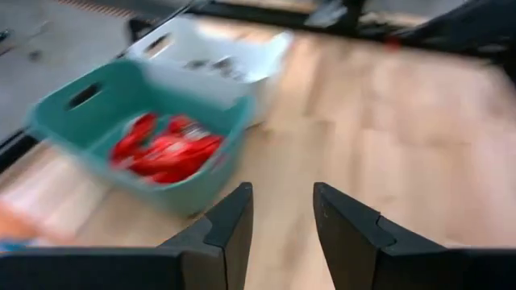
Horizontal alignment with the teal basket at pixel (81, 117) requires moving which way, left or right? left
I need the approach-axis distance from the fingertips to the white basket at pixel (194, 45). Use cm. 37
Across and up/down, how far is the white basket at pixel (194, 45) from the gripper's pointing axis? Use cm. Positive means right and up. [-12, 7]
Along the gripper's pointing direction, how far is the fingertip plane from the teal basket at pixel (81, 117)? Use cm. 20
